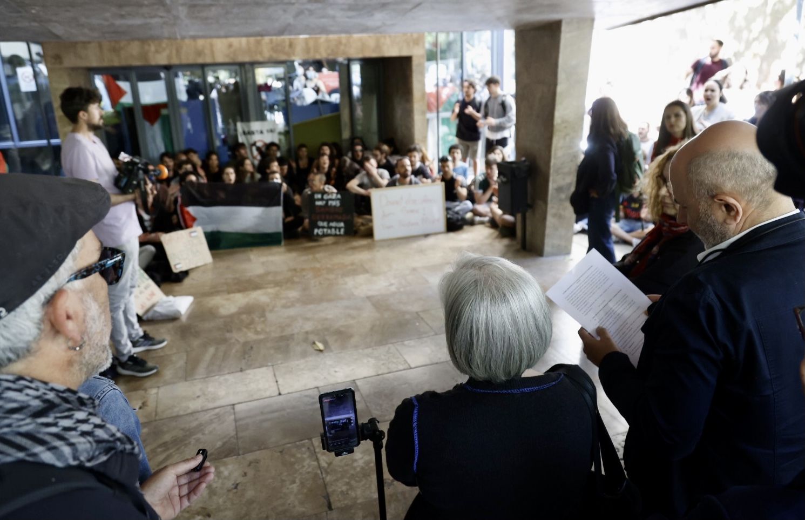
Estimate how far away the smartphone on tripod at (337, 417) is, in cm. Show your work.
Endpoints: (334, 390), (343, 454)
True size: about 17.9 cm
Apparent size = sqrt((343 - 334)^2 + (454 - 390)^2) = 65 px
Focal length: about 560 px
Distance from the camera = focal length * true size / apparent size = 560 * 17.9 / 65 = 154.2 cm
